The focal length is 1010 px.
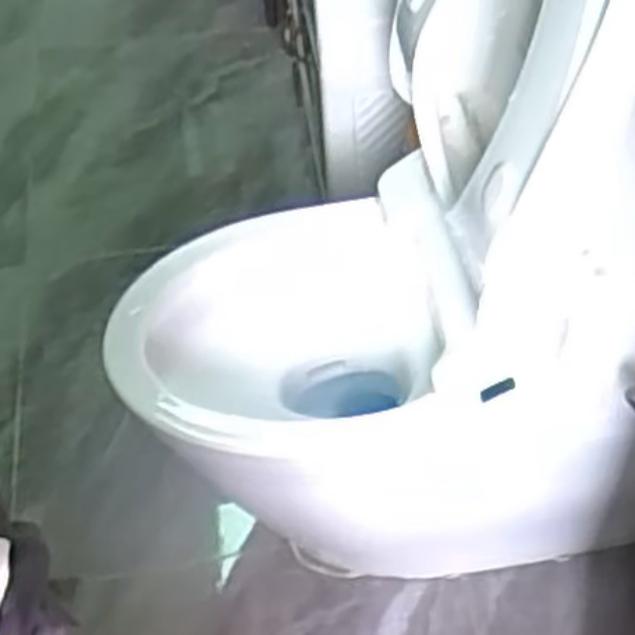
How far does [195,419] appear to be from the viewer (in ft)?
3.396

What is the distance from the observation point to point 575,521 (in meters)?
1.193

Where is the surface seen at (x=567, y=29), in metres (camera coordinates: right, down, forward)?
(0.191, -0.220, 0.761)

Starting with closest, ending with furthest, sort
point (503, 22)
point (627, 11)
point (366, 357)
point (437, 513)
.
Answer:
point (627, 11) < point (503, 22) < point (437, 513) < point (366, 357)

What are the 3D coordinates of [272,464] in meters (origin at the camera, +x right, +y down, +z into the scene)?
(-0.045, 0.150, 1.044)

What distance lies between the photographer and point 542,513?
1161 millimetres

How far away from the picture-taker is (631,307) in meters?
0.913

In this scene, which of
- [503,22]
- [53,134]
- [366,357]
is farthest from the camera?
[53,134]

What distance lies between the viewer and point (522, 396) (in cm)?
99.0

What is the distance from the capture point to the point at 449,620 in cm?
129.8

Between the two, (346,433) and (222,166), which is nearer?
(346,433)

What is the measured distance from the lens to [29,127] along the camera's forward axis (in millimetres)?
1912

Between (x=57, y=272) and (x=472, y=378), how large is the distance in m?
0.941

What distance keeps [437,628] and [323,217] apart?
54.6cm

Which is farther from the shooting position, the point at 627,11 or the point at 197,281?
the point at 197,281

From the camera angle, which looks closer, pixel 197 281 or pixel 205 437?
pixel 205 437

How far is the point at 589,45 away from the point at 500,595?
31.65 inches

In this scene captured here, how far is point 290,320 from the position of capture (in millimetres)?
1244

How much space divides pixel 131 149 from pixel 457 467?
1.034 meters

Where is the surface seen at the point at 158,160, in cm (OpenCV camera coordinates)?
(-27.9, -27.8, 185.9)

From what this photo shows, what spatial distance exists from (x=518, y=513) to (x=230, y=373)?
37.8 cm

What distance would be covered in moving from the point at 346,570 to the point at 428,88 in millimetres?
629

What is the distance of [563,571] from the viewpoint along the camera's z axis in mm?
1320
